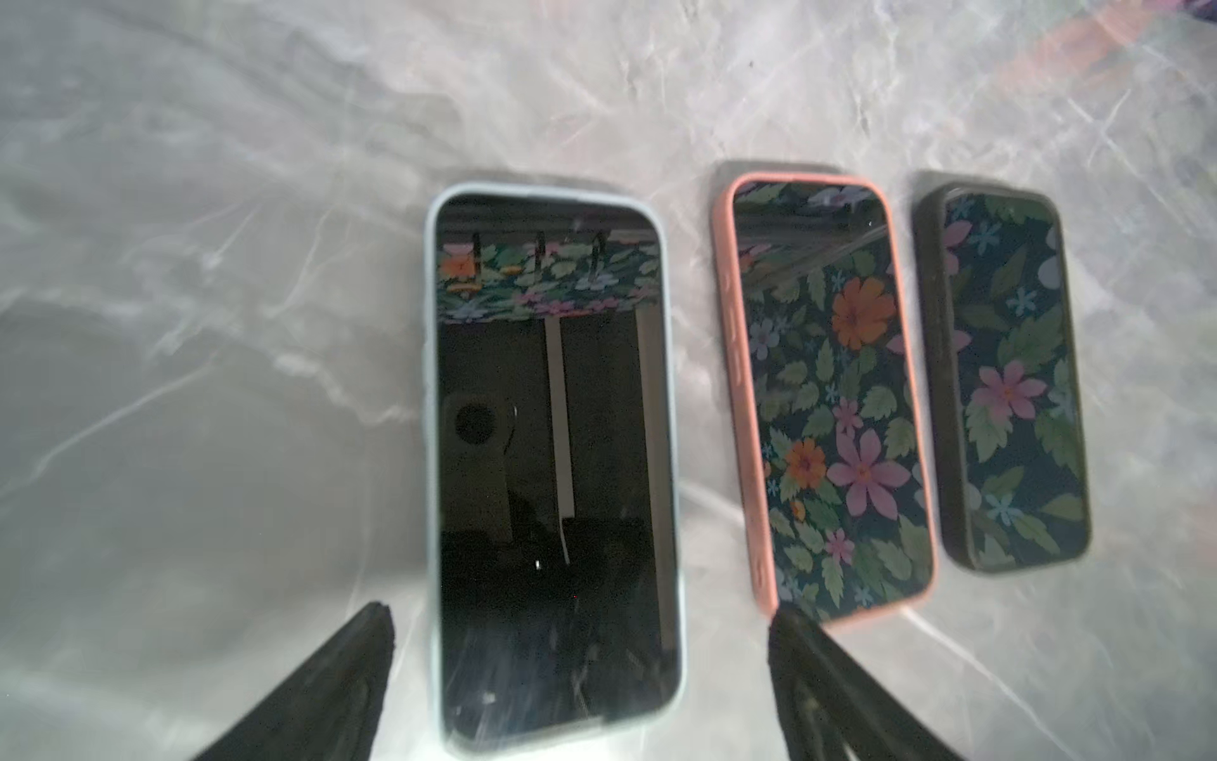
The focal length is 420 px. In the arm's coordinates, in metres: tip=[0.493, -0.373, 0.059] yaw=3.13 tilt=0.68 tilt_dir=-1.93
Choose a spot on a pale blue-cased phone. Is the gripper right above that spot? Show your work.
Pale blue-cased phone: at (553, 461)
Going straight down, the gripper lands at: (548, 584)
Error right in the image ≈ 0.001 m
Error up in the image ≈ 0.035 m
Image right, in the arm's axes = (cos(yaw), sin(yaw)) = (cos(3.13), sin(3.13)) = (-1.000, 0.012)
Image up, in the arm's axes = (-sin(yaw), cos(yaw)) = (-0.012, -1.000)
Move = error right × image right + error up × image up = 0.001 × (-1.000, 0.012) + 0.035 × (-0.012, -1.000) = (-0.001, -0.035) m
Target = tip + move = (0.493, -0.373) + (-0.001, -0.035) = (0.492, -0.408) m
Distance to move = √((-0.001)² + (-0.035)²) = 0.035 m
Lined up (within 0.02 m)? 0.035 ≥ 0.02, so no
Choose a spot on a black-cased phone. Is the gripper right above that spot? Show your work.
Black-cased phone: at (1008, 382)
Going straight down, the gripper lands at: (548, 584)
Error right in the image ≈ 0.189 m
Error up in the image ≈ 0.064 m
Image right, in the arm's axes = (cos(yaw), sin(yaw)) = (cos(3.13), sin(3.13)) = (-1.000, 0.012)
Image up, in the arm's axes = (-sin(yaw), cos(yaw)) = (-0.012, -1.000)
Move = error right × image right + error up × image up = 0.189 × (-1.000, 0.012) + 0.064 × (-0.012, -1.000) = (-0.190, -0.062) m
Target = tip + move = (0.493, -0.373) + (-0.190, -0.062) = (0.303, -0.435) m
Distance to move = √((-0.190)² + (-0.062)²) = 0.200 m
Lined up (within 0.02 m)? 0.200 ≥ 0.02, so no
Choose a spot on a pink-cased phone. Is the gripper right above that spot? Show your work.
Pink-cased phone: at (832, 395)
Going straight down, the gripper lands at: (548, 584)
Error right in the image ≈ 0.101 m
Error up in the image ≈ 0.057 m
Image right, in the arm's axes = (cos(yaw), sin(yaw)) = (cos(3.13), sin(3.13)) = (-1.000, 0.012)
Image up, in the arm's axes = (-sin(yaw), cos(yaw)) = (-0.012, -1.000)
Move = error right × image right + error up × image up = 0.101 × (-1.000, 0.012) + 0.057 × (-0.012, -1.000) = (-0.102, -0.056) m
Target = tip + move = (0.493, -0.373) + (-0.102, -0.056) = (0.391, -0.429) m
Distance to move = √((-0.102)² + (-0.056)²) = 0.116 m
Lined up (within 0.02 m)? 0.116 ≥ 0.02, so no
